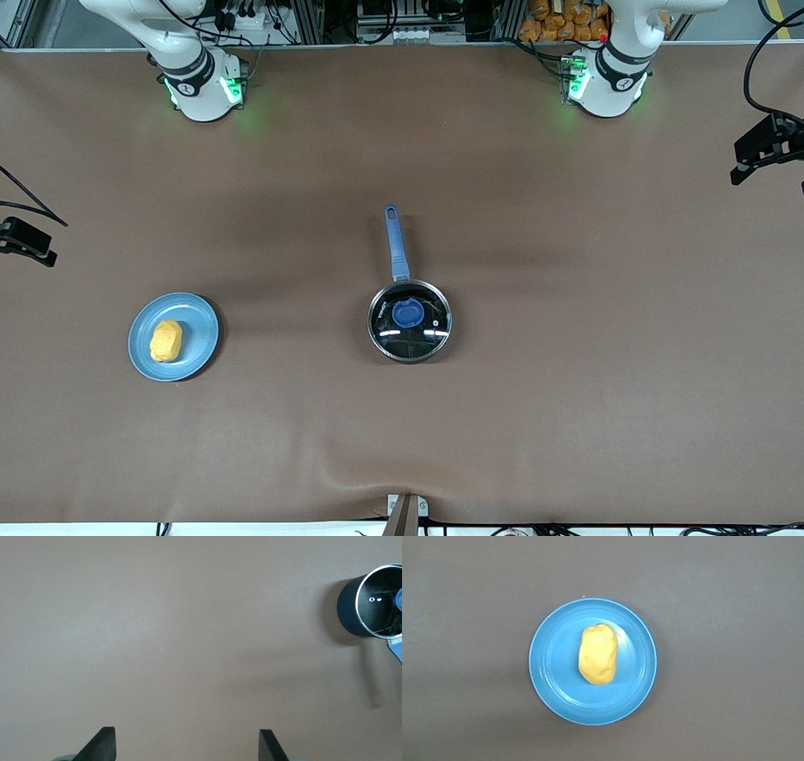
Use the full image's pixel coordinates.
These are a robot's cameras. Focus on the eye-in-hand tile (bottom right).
wondering how long the potato at (598, 654) is
(in m) Answer in a sentence. Lengthwise, the potato at (598, 654) comes in at around 0.090 m.
the potato at (598, 654) broader than 0.03 m
Yes or no? yes
